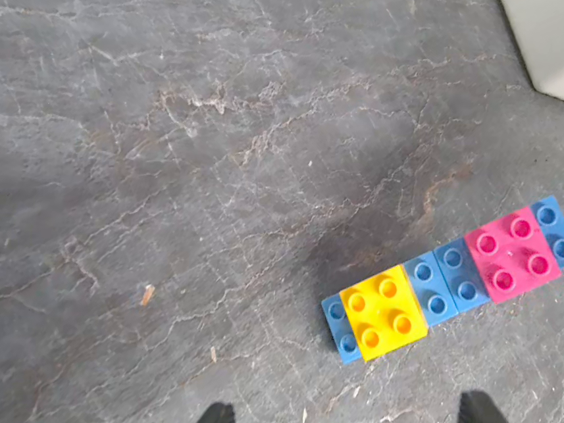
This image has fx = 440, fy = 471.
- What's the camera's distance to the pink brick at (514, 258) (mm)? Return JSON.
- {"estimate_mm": 201}
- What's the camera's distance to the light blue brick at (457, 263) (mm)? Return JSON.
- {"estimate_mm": 215}
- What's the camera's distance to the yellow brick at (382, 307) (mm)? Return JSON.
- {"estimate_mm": 213}
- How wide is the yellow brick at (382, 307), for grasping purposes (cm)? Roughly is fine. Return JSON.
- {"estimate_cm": 3}
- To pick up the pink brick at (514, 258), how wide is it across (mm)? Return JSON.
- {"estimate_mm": 33}
